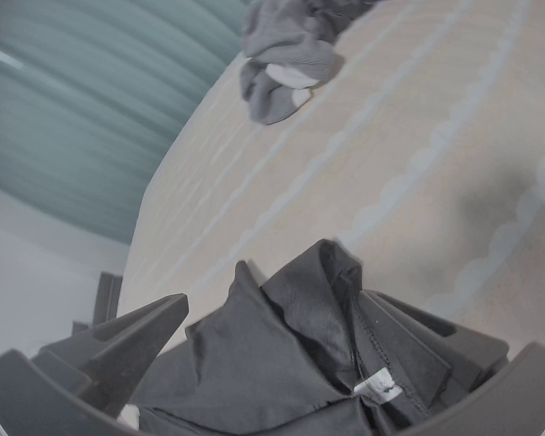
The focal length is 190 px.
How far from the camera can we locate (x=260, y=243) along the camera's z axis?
0.199 m

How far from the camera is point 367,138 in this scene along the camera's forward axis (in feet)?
0.480

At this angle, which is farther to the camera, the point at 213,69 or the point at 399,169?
the point at 213,69

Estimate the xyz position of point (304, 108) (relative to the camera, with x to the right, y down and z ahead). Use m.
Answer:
(0.043, -0.142, 0.219)

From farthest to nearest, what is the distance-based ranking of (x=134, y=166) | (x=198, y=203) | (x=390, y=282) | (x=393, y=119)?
(x=134, y=166)
(x=198, y=203)
(x=393, y=119)
(x=390, y=282)

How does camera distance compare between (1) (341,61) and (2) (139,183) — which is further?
(2) (139,183)

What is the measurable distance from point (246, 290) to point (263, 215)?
82 mm

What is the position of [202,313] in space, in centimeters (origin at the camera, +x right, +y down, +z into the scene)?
(-9.6, 13.4, 23.8)

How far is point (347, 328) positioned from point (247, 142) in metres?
0.283

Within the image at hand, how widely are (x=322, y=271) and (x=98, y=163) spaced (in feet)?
7.098

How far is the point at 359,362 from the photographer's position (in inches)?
3.96

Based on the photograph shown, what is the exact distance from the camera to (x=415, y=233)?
104mm

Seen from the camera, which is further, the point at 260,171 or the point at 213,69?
the point at 213,69

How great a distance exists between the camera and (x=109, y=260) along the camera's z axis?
1.842 meters

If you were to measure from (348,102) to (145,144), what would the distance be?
5.773ft

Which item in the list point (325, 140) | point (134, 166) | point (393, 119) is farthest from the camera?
point (134, 166)

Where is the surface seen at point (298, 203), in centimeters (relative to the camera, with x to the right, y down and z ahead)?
(2.6, -1.4, 18.1)

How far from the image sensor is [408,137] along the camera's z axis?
0.120 meters

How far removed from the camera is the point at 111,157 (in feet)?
4.417

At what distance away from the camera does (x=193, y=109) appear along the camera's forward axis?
4.122ft

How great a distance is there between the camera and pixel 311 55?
0.570 feet

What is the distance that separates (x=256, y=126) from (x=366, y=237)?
0.254 metres

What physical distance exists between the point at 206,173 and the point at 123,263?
97.84 inches
